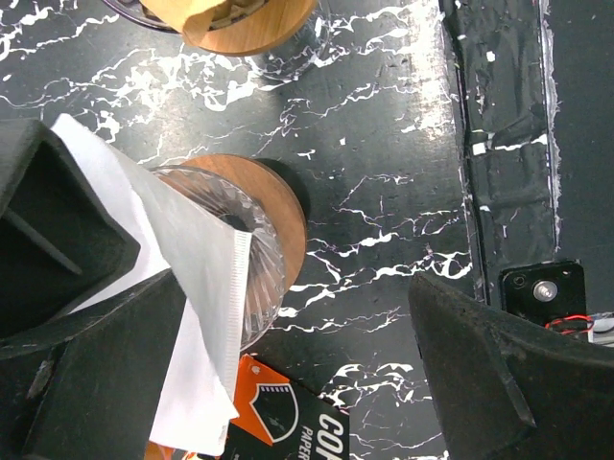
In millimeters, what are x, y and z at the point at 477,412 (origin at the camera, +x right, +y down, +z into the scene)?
(44, 44, 92)

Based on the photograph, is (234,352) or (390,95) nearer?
(234,352)

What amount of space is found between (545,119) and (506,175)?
5.5 centimetres

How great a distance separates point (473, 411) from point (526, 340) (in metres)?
0.027

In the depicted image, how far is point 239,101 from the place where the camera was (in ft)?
1.134

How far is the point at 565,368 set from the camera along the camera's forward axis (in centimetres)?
6.2

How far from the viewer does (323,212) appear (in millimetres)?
359

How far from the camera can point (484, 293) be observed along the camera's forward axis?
1.174ft

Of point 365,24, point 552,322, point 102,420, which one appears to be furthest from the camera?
point 552,322

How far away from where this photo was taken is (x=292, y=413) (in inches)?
14.29

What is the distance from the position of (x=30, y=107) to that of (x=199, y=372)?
0.365 m

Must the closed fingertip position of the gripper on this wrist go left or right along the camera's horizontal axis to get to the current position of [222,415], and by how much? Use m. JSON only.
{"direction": "left", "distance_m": 0.031}

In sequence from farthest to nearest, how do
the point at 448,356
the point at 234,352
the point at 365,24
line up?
the point at 365,24 > the point at 234,352 > the point at 448,356

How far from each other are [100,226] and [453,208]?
29.8 cm

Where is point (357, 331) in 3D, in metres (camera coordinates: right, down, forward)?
(0.058, 0.100, 0.382)

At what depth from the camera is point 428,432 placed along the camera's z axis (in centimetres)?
39.9

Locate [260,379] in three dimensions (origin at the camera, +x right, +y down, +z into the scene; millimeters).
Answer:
(-40, 149, 379)

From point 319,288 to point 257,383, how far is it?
11.3 centimetres

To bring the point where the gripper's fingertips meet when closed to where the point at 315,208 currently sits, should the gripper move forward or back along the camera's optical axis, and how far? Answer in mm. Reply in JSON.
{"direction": "forward", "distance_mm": 210}

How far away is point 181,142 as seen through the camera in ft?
1.188

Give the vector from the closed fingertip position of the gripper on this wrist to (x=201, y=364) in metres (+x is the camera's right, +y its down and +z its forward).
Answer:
(-0.040, 0.038, 0.011)

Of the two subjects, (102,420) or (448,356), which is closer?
(102,420)

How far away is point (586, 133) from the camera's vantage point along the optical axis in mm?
313

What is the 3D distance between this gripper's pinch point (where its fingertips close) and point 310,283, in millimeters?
230

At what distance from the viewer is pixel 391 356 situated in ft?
1.259

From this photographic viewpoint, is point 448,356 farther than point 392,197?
No

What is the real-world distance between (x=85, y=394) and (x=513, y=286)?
1.194 ft
